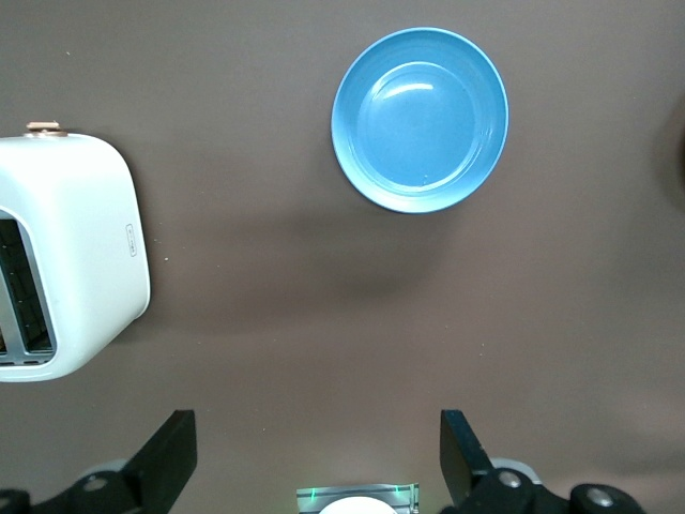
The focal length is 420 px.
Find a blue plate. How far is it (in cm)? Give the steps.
Pixel: (420, 122)
Opposite edges: (420, 28), (420, 212)
Size in pixels = 212 − 28 = 184 px
Physical size ≈ 19.8 cm
Depth = focal length × physical size / size in pixels = 420 × 19.8 / 184 = 45.2 cm
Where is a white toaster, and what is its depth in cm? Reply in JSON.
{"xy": [75, 275], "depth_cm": 37.4}
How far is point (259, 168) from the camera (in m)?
0.495
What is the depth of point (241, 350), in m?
0.571
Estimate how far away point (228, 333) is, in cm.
56.2
